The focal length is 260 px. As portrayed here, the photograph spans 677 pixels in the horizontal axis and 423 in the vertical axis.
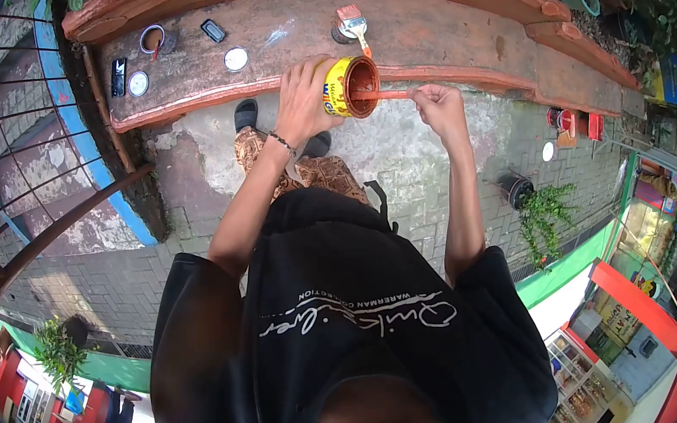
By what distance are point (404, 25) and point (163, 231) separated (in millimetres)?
1623

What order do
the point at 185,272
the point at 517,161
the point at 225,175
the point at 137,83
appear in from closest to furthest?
the point at 185,272, the point at 137,83, the point at 225,175, the point at 517,161

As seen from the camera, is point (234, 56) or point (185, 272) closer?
point (185, 272)

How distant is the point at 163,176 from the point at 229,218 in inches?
46.53

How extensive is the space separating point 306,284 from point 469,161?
0.943 feet

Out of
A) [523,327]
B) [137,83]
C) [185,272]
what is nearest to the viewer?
[523,327]

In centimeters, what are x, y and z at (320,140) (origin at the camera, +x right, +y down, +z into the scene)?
(-9.4, -36.4, 131.7)

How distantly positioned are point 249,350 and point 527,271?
3.570 metres

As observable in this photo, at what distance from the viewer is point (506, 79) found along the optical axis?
1.017 metres

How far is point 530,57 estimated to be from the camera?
98.9 cm

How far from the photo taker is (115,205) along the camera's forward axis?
3.098 ft

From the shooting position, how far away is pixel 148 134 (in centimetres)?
107.3

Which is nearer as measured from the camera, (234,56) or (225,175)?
(234,56)

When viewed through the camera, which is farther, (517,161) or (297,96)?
(517,161)

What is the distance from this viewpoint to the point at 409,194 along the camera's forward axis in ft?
5.288

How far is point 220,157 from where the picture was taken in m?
1.274

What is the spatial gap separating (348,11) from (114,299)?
2431mm

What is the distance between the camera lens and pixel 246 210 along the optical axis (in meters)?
0.386

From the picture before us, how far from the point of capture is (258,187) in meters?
0.391

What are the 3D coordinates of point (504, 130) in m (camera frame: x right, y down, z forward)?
(1.247, -0.591, 1.603)

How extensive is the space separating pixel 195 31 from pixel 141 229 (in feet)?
3.284

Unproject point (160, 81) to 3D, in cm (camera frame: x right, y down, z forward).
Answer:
(-69.2, -49.3, 74.5)

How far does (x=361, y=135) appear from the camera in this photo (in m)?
1.417
